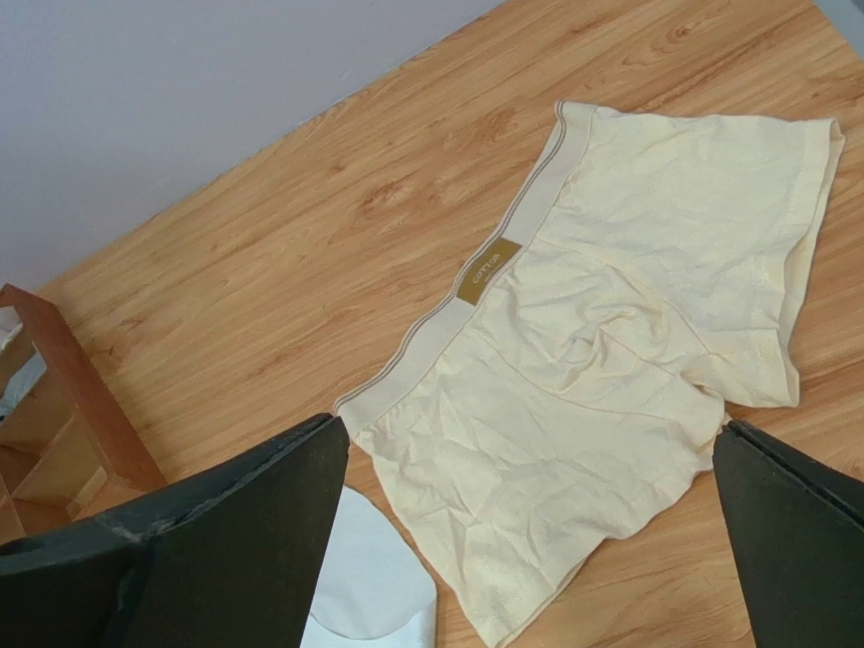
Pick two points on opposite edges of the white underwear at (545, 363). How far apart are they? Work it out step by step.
True size ≈ 36.7 cm
Edges: (387, 495), (836, 122)
Size in pixels = √((836 − 387)² + (495 − 122)²) = 584 px
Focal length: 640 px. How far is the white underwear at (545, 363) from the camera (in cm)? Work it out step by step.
Distance = focal length × true size / size in pixels = 640 × 36.7 / 584 = 40.2 cm
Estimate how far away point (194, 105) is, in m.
0.60
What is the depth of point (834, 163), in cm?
38.8
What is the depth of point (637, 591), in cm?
34.0
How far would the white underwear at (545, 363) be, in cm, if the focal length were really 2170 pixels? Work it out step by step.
Distance = focal length × true size / size in pixels = 2170 × 36.7 / 584 = 136.4 cm
